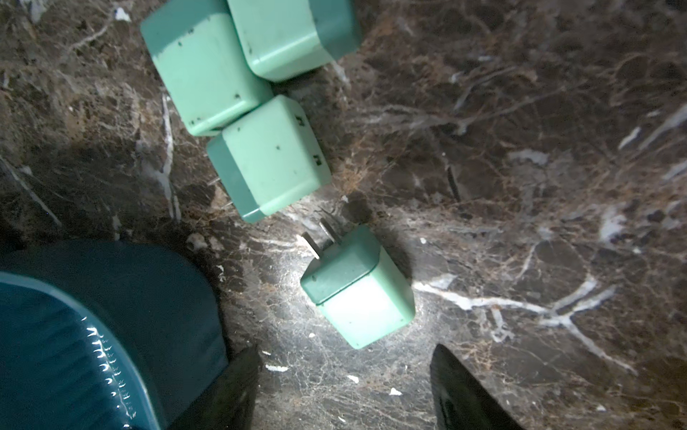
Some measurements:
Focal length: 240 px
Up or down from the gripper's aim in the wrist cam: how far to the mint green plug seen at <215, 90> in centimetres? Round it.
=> 9cm up
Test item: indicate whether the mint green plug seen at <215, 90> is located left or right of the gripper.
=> left
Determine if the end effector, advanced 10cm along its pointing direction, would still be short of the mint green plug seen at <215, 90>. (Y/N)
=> N
